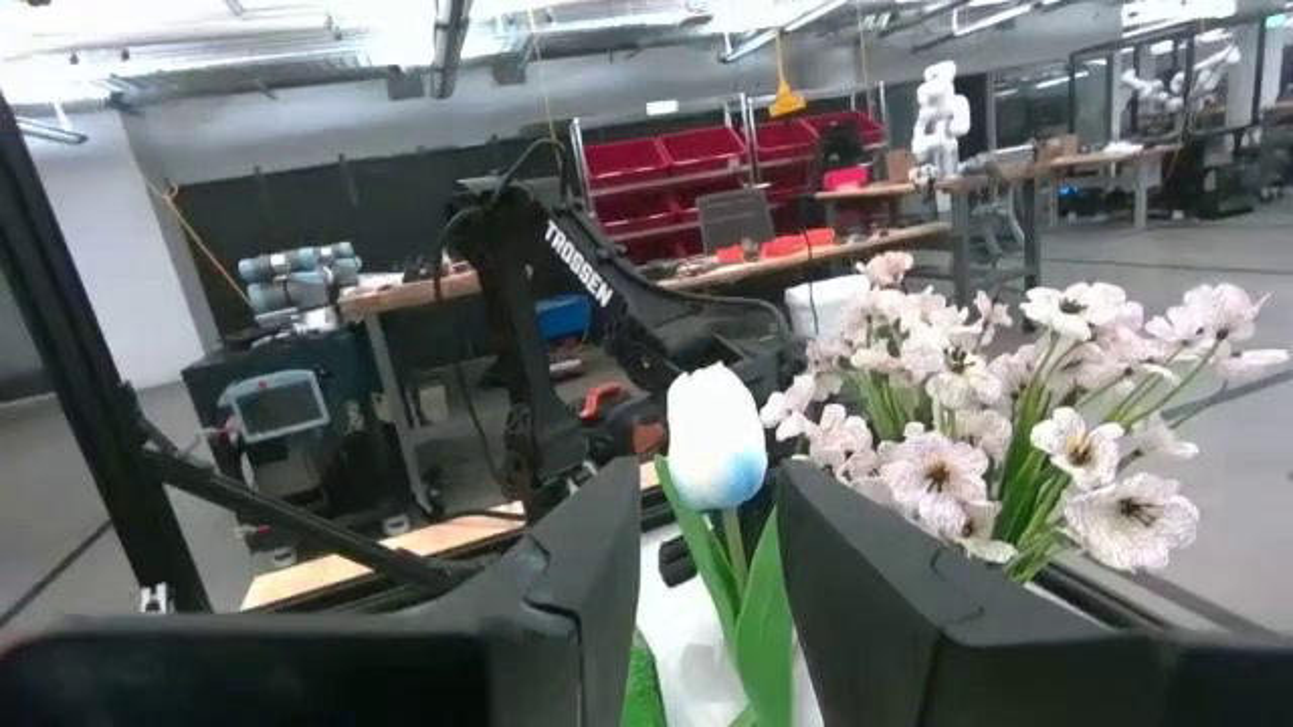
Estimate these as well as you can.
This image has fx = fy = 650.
> To pick up the white tulip seen at (716, 427), how wide is it across, in mm?
31 mm
> What is the distance between the camera and the green flower stem seen at (738, 562), in mm?
220 mm
> How long does the white tulip seen at (716, 427) measure from end to end, in mm?
47 mm
